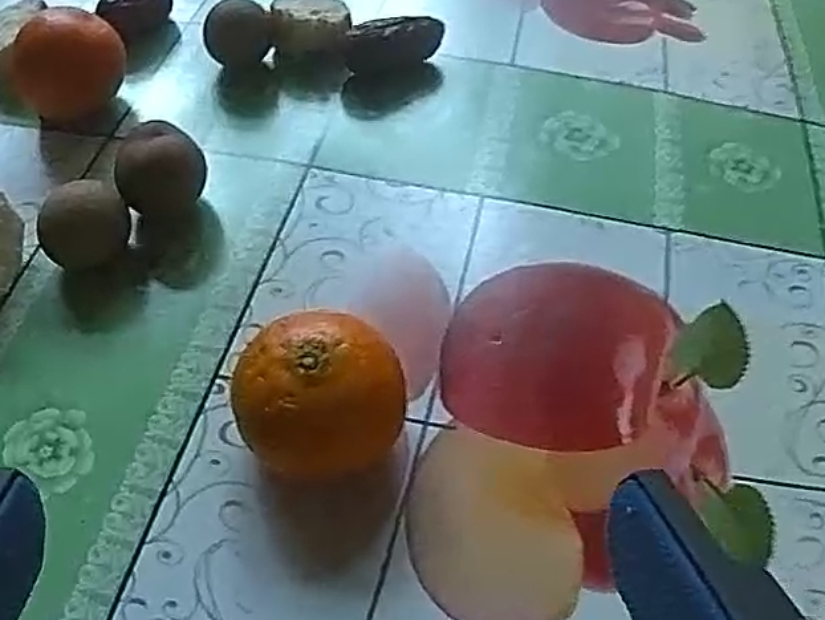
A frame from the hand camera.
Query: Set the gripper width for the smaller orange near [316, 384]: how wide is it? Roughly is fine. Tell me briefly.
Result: Approximately 33mm.
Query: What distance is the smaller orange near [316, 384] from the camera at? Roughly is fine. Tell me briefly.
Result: I'd say 146mm.
